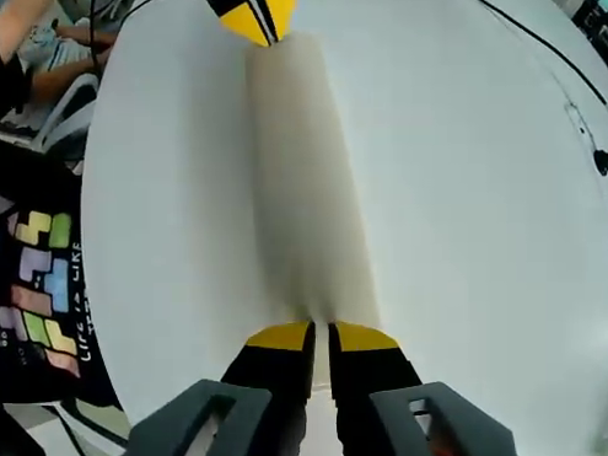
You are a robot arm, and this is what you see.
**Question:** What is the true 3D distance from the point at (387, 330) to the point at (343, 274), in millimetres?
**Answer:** Looks like 58 millimetres.

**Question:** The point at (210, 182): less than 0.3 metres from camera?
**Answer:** yes

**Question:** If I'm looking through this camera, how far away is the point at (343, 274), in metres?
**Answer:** 0.128 metres or so.

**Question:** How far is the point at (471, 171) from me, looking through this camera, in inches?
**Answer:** I'd estimate 6.6 inches.

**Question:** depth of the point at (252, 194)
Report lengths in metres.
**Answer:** Maybe 0.169 metres.

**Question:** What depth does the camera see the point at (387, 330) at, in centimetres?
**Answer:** It's 15.1 centimetres away.

